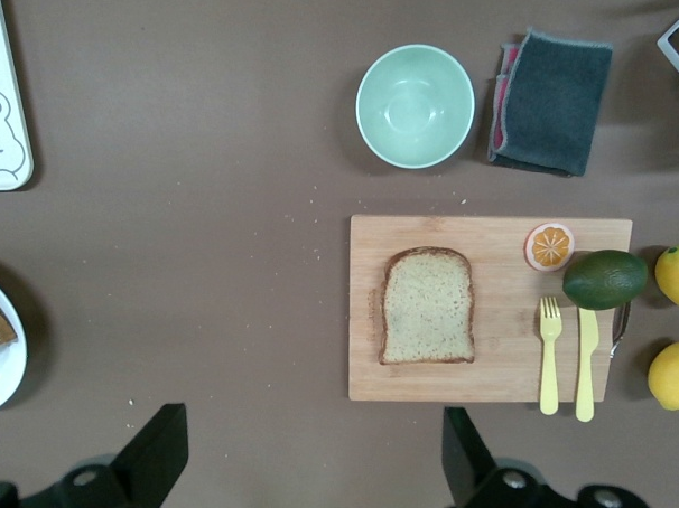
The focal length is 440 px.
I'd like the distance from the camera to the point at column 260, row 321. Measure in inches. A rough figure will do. I'd estimate 22 in.
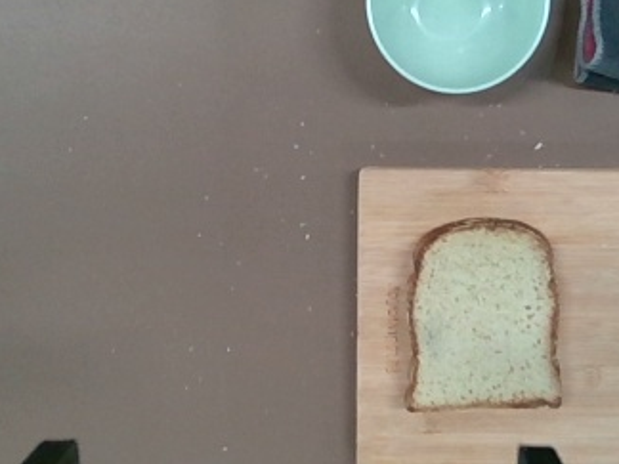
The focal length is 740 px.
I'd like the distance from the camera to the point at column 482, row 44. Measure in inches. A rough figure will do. I'd estimate 20 in.
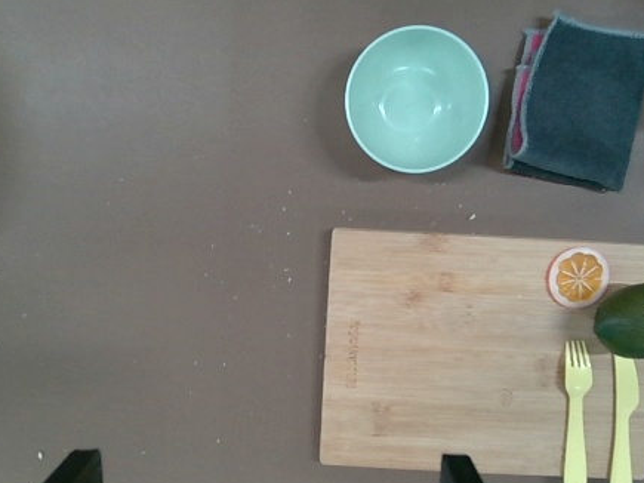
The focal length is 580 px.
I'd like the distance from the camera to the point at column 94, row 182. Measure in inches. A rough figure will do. I'd estimate 21 in.
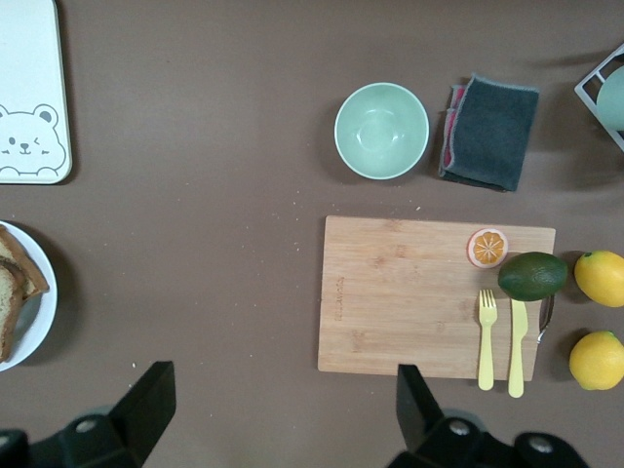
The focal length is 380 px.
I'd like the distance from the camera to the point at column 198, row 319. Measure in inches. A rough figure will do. I'd estimate 23 in.
